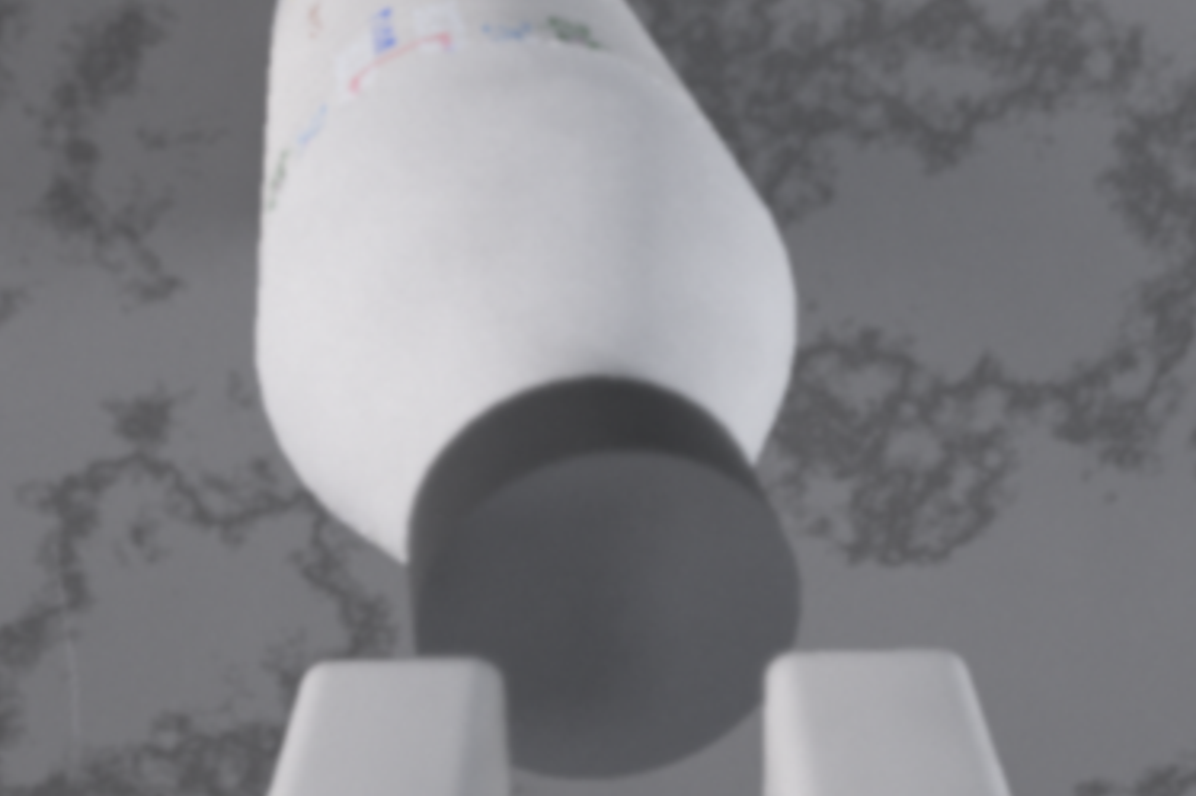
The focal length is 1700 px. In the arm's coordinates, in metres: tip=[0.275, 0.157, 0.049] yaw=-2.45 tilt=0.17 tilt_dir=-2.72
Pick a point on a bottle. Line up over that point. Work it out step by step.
Bottle: pixel (526, 318)
Spot straight below the gripper: (590, 610)
Offset right in the image: about -0.002 m
Offset up in the image: about 0.013 m
Image right, in the arm's axes = (cos(yaw), sin(yaw)) = (cos(-2.45), sin(-2.45)) = (-0.770, -0.638)
Image up, in the arm's axes = (-sin(yaw), cos(yaw)) = (0.638, -0.770)
Move = offset right * image right + offset up * image up = -0.002 * (-0.770, -0.638) + 0.013 * (0.638, -0.770) = (0.010, -0.009) m
Target = tip + move = (0.275, 0.157) + (0.010, -0.009) = (0.285, 0.148) m
Distance to move = sqrt(0.010^2 + (-0.009)^2) = 0.013 m
Lined up already (within 0.02 m)? 0.013 < 0.02, so yes
